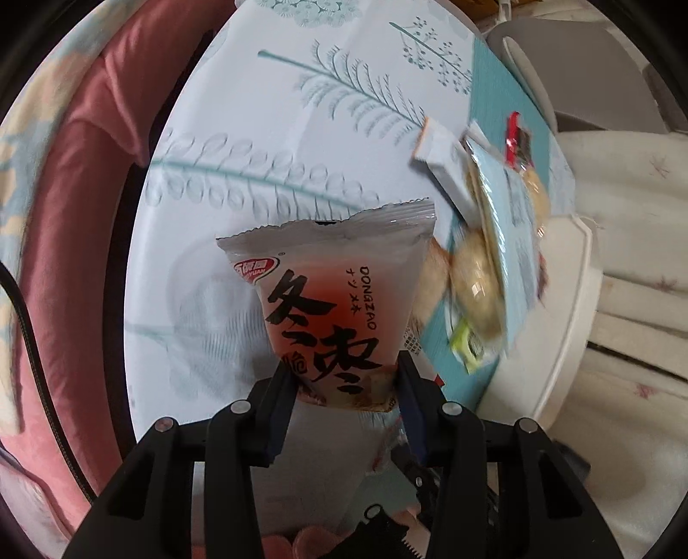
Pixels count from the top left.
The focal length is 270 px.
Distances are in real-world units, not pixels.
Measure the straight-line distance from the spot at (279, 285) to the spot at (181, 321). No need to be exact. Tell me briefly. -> About 7 centimetres.
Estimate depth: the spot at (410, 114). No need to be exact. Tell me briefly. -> Roughly 16 centimetres.
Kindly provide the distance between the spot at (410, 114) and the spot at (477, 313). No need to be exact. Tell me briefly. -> 16 centimetres
